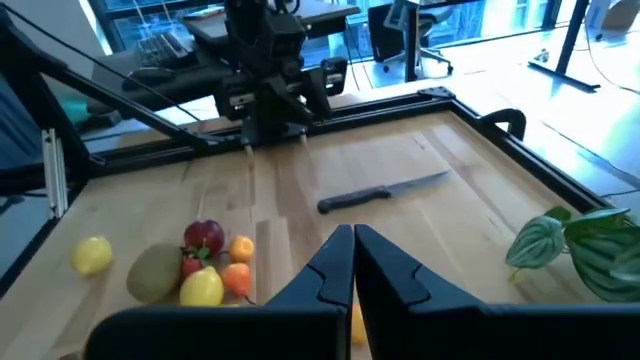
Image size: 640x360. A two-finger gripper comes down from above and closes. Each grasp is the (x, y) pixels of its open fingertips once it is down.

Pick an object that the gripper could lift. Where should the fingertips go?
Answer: [[73, 287], [113, 240]]

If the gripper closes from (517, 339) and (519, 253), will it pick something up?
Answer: No

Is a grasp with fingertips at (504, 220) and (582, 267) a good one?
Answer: Yes

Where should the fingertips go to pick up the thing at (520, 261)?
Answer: [[507, 244], [568, 257]]

